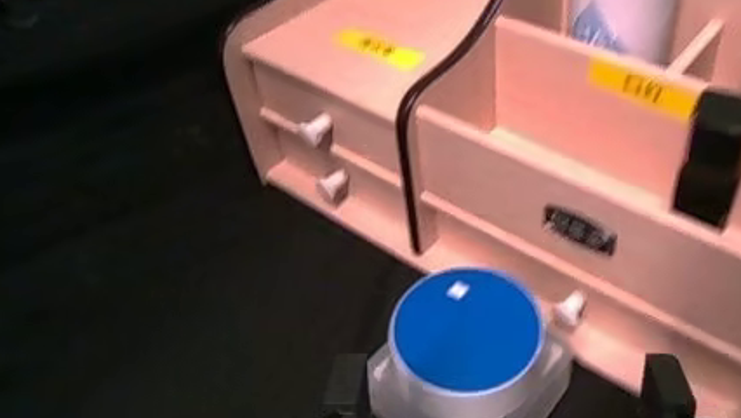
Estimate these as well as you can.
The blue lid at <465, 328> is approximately 5.2 centimeters in width.
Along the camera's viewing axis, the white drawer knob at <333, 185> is 34.2 centimeters out.
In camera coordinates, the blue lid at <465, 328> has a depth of 23.7 centimeters.
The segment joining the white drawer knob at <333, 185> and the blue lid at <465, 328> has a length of 13.2 centimeters.
